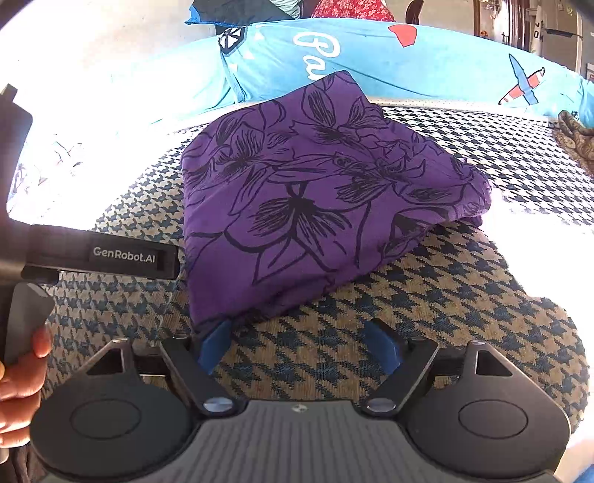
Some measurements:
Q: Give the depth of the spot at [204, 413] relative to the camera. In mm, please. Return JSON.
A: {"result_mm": 51}
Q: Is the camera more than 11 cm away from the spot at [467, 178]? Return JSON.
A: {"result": true}
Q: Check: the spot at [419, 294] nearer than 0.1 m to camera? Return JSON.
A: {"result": false}
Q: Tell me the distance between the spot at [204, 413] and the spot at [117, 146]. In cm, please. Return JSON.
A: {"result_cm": 57.9}
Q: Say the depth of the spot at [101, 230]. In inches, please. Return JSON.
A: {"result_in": 9.8}
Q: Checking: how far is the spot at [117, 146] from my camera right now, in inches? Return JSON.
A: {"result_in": 17.2}
